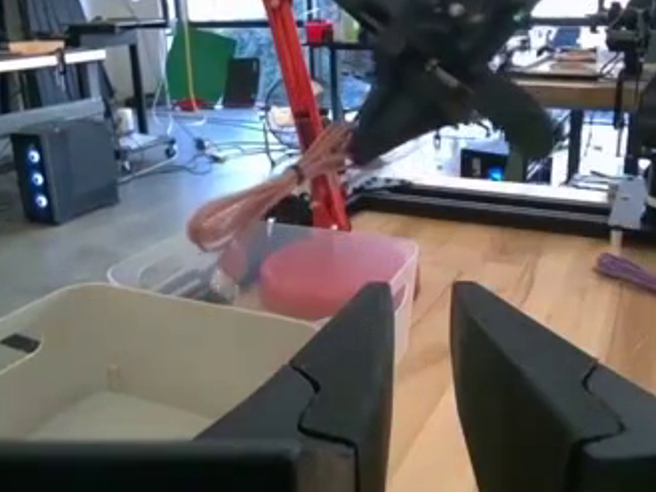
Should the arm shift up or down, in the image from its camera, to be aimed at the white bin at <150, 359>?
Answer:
Down
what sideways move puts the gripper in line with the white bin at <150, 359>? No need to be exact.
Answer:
15 centimetres left
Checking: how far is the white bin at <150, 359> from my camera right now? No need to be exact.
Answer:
Approx. 42 centimetres
